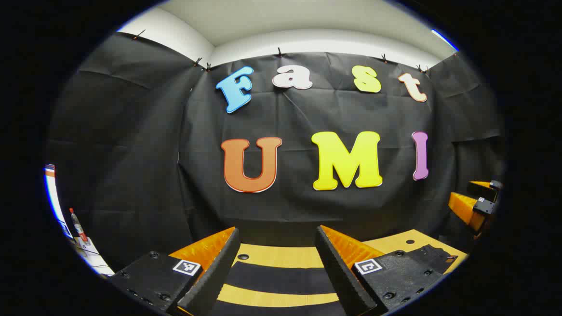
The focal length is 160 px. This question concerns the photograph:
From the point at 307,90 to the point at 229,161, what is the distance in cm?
58.4

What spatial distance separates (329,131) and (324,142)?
0.224 feet

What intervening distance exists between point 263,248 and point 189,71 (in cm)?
135.3

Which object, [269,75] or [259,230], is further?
[269,75]

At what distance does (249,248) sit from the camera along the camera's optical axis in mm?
603

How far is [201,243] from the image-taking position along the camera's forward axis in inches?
3.77

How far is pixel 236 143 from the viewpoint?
29.99 inches

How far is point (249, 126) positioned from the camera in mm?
768

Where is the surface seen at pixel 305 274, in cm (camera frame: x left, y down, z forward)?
(-8.6, 44.4, 37.4)

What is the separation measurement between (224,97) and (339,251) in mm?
968

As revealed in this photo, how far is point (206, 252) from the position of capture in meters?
0.084

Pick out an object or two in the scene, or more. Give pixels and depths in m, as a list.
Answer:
- jeans (281, 279): 0.352 m

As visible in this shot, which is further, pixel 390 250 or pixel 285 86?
pixel 285 86

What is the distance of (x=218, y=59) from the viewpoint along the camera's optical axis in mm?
892

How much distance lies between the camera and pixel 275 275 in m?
0.380

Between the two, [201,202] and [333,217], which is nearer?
[333,217]

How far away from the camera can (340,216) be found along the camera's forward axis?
63.4cm

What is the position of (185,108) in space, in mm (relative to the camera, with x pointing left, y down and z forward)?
(594, -367, 790)
